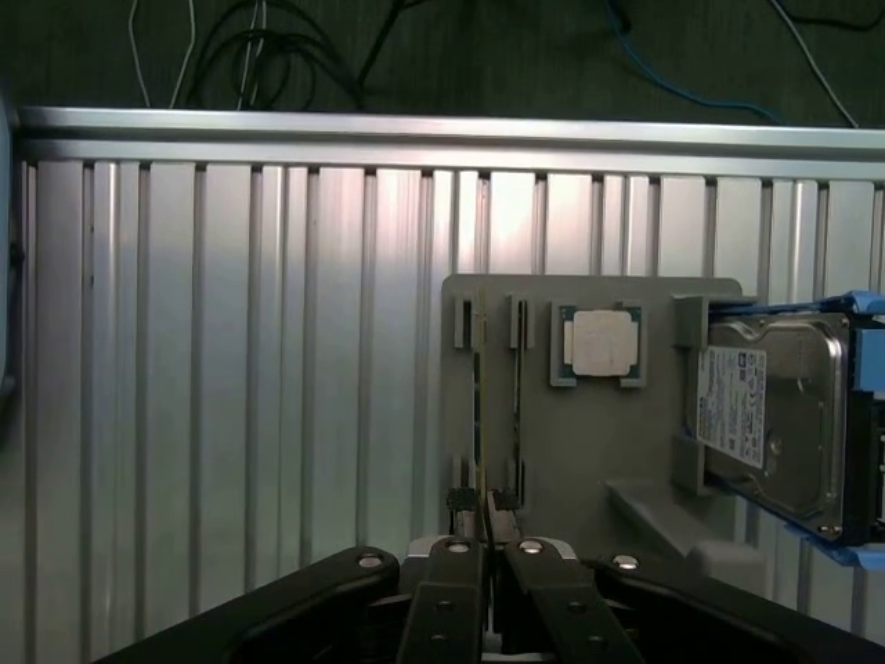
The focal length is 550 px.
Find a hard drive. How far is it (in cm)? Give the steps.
Location: (781, 415)
Edge pixels: (786, 311), (786, 518)
Size in the image = 518 - 311 = 207 px
Physical size ≈ 10.1 cm
Distance from the camera = focal length * physical size / size in the image = 550 * 10.1 / 207 = 26.8 cm
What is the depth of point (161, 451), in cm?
38.5
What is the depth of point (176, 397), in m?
0.385
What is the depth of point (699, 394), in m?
0.352
